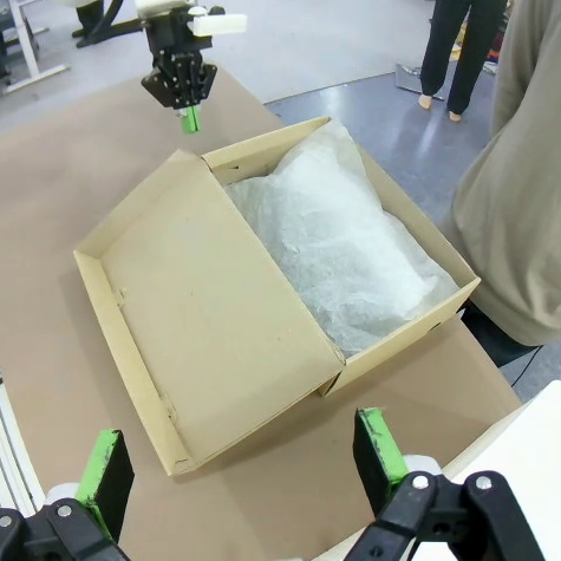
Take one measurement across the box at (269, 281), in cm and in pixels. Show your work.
Actual size ~ 33.5 cm
Edges: (201, 157), (331, 393)
Apparent size = sqrt((331 - 201)**2 + (393 - 157)**2) = 269 px
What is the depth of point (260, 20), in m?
2.925
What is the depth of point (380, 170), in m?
0.539
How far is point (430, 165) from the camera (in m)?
2.083
